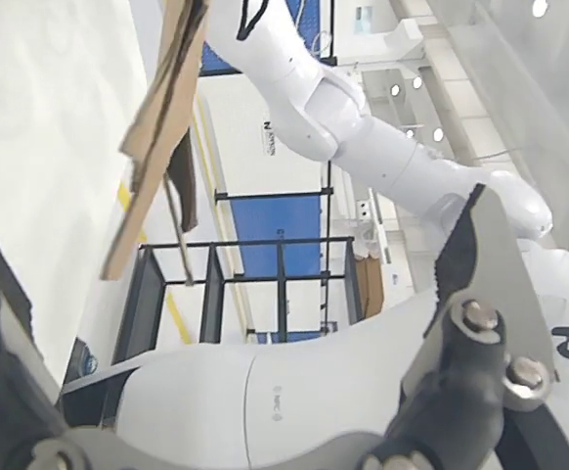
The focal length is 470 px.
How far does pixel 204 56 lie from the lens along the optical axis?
10.925 ft

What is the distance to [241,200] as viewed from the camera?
4156mm

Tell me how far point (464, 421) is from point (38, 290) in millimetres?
409

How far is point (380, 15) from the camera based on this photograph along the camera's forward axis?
586.3 cm

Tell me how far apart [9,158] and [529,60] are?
5.595 m

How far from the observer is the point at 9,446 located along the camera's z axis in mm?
66

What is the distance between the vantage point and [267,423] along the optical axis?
0.560 metres

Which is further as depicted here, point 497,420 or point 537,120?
point 537,120

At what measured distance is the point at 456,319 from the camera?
0.088 m

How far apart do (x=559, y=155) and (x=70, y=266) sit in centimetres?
523.9

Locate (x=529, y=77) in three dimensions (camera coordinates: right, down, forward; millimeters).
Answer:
(2528, -1610, 4878)

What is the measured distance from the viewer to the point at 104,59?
55.2 cm

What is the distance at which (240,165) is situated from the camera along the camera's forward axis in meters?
4.126

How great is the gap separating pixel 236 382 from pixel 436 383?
550mm

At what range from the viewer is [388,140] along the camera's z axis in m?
0.640

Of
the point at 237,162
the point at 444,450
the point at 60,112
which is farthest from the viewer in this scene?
the point at 237,162

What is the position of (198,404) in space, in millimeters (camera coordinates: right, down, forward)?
(-105, 206, 595)

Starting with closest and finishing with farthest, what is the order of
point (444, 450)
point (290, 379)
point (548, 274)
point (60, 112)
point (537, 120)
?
1. point (444, 450)
2. point (60, 112)
3. point (548, 274)
4. point (290, 379)
5. point (537, 120)

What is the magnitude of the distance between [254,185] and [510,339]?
13.799 ft

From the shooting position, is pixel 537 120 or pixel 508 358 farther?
pixel 537 120

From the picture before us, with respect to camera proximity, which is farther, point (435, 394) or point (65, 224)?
point (65, 224)

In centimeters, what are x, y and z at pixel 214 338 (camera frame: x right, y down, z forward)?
(-31.8, 46.2, 217.8)

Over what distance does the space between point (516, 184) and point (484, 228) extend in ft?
1.956
